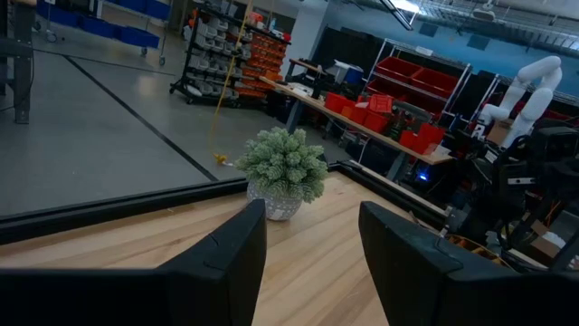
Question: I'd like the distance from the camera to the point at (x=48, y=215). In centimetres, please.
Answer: Around 30.3cm

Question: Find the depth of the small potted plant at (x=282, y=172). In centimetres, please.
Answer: Around 42.5cm

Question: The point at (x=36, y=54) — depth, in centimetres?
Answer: Around 349.0cm

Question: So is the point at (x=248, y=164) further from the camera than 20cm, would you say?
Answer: Yes

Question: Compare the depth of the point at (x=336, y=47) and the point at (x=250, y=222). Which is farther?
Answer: The point at (x=336, y=47)

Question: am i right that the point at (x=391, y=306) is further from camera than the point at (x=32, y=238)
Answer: No

